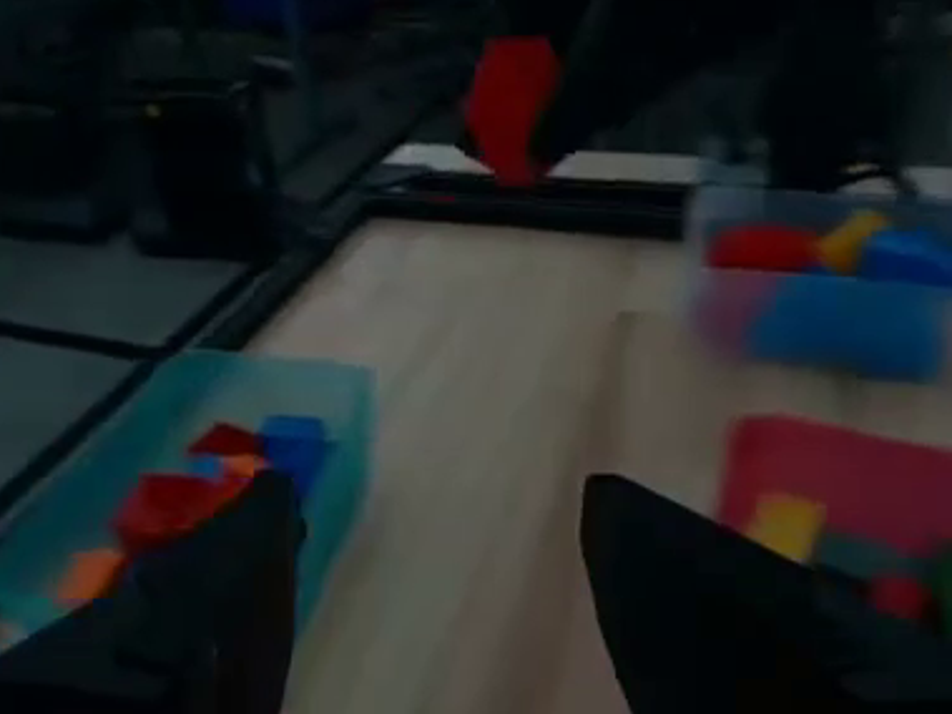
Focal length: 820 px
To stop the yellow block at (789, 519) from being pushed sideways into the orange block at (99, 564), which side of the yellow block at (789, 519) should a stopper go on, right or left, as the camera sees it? left
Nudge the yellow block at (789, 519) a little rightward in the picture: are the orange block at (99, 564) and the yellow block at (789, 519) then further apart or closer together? further apart
